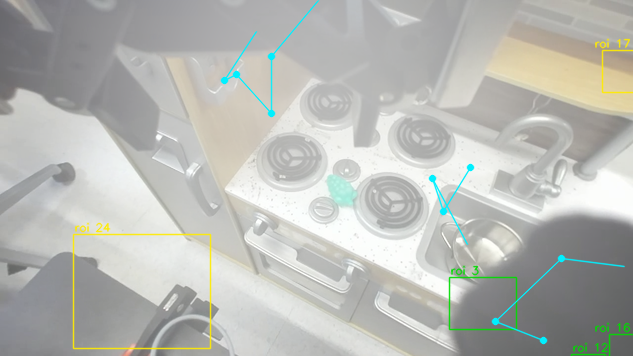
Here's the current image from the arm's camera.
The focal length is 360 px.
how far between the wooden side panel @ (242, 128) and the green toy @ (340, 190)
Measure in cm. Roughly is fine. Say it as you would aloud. twenty centimetres
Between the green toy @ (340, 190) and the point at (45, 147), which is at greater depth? the point at (45, 147)
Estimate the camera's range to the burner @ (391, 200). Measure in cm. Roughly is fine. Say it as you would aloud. sixty-five centimetres
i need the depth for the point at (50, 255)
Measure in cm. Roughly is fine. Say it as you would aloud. one hundred seventeen centimetres
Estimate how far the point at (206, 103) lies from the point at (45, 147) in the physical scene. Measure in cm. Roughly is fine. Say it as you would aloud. one hundred twenty-three centimetres
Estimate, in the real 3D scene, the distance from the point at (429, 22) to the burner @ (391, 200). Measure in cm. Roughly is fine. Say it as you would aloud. fifty-seven centimetres
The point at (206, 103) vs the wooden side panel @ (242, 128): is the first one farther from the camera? no
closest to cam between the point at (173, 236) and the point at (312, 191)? the point at (312, 191)
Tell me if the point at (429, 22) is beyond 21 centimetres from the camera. no
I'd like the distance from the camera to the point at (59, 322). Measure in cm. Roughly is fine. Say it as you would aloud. forty centimetres
